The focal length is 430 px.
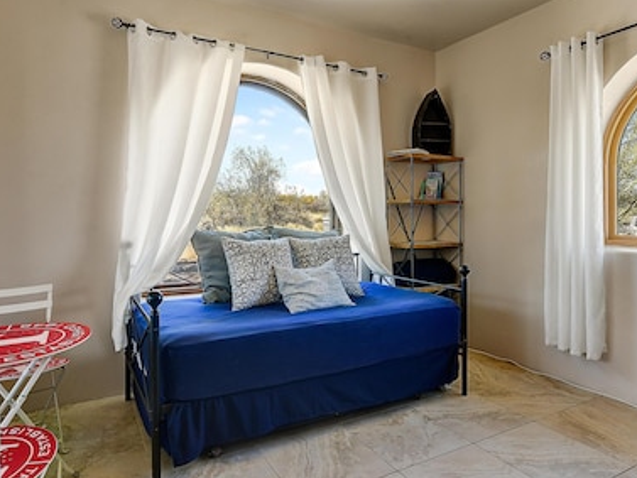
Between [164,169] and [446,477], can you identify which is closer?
[446,477]

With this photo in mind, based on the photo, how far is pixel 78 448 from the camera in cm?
208

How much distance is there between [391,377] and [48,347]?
174cm

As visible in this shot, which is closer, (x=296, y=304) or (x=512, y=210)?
(x=296, y=304)

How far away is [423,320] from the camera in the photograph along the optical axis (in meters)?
2.56

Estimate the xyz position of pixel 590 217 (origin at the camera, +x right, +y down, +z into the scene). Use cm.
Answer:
(163, -14, 264)

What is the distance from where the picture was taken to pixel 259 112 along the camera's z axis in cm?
323

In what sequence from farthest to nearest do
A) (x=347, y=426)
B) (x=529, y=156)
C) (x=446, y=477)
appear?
(x=529, y=156), (x=347, y=426), (x=446, y=477)

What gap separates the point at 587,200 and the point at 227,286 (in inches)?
88.4

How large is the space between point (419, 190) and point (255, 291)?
189 cm

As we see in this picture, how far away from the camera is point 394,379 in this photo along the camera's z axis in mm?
2523

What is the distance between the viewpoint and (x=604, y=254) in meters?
2.69

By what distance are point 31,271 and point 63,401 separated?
0.78 metres

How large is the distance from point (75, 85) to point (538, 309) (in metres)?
3.37

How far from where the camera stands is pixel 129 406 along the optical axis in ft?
8.30

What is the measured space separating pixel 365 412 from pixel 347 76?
2310 millimetres

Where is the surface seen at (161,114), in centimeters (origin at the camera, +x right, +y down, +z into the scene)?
(-97, -77, 256)

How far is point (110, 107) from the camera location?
253 centimetres

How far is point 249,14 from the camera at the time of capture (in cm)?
291

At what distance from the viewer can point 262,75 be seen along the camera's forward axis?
124 inches

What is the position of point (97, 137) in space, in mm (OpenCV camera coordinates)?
(-1338, -615, 2507)

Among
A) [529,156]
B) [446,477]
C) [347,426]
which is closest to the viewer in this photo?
[446,477]
